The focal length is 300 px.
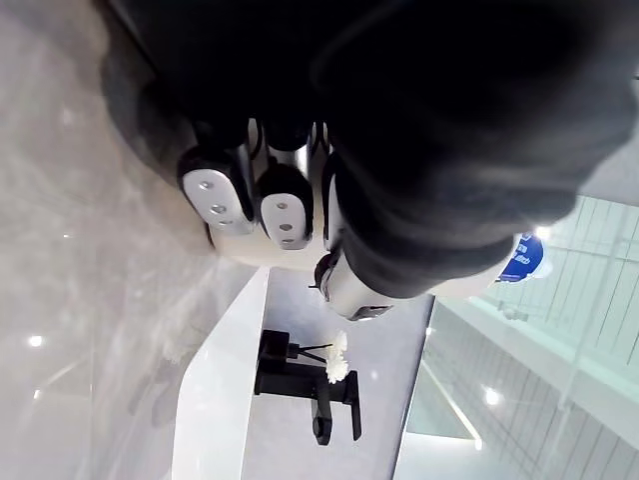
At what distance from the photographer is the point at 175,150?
104 mm

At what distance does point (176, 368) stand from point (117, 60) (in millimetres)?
119

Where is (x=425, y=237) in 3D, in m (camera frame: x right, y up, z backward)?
(0.021, 0.002, -0.064)

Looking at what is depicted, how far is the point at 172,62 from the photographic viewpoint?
2.51 inches

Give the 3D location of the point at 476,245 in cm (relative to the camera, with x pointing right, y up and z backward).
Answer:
(3.1, 0.1, -6.3)

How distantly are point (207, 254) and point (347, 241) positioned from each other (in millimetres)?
96

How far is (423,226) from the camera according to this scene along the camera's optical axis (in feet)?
0.198

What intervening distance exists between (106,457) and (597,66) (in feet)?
0.507

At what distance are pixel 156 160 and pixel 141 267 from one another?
0.034 m

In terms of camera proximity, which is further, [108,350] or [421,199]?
[108,350]

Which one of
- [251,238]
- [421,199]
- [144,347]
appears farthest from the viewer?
[251,238]

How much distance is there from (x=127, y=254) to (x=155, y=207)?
0.060 ft

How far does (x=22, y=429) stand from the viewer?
2.65 inches

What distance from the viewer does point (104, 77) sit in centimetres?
6.9

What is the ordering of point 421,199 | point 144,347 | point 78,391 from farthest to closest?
point 144,347, point 78,391, point 421,199

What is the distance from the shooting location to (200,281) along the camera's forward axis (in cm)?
14.6

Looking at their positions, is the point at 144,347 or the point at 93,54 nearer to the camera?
the point at 93,54

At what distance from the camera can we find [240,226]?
11.6 centimetres

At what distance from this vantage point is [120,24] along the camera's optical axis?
0.226 ft

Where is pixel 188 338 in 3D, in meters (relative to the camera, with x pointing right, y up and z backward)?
(-0.068, -0.043, -0.146)

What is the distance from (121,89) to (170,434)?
14.3cm

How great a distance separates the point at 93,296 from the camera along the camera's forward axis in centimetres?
7.9

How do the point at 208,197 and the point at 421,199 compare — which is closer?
the point at 421,199
